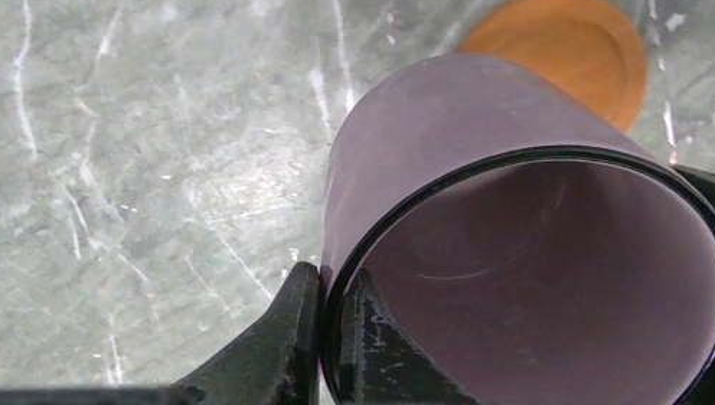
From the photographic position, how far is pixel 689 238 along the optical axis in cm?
13.4

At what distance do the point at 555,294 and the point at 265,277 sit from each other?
175mm

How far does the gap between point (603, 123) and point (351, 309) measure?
7.2 centimetres

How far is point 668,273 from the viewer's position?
148mm

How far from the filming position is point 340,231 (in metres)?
0.128

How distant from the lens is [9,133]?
274 millimetres

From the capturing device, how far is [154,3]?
252mm

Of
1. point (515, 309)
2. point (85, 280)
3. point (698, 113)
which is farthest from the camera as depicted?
point (85, 280)

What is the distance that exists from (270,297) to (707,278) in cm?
23.1

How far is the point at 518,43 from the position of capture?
264 millimetres

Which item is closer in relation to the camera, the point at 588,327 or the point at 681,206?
the point at 681,206

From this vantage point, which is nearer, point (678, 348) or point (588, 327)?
point (678, 348)

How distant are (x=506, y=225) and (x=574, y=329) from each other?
43 mm

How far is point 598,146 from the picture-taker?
4.43 inches

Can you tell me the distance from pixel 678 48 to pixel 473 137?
205mm

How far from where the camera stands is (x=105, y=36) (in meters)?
0.257

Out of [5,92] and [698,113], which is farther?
[698,113]

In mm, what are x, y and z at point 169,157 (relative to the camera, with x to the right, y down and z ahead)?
(-86, -20, 285)

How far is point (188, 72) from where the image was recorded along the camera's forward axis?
0.267 meters

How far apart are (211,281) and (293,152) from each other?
0.278 ft

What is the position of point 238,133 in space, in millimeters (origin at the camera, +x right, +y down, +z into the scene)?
(-54, -31, 282)

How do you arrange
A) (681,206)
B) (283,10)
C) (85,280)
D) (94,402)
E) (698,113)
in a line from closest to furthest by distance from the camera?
(94,402)
(681,206)
(283,10)
(698,113)
(85,280)

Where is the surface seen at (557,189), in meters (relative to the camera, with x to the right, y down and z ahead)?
(0.064, -0.004, 0.197)
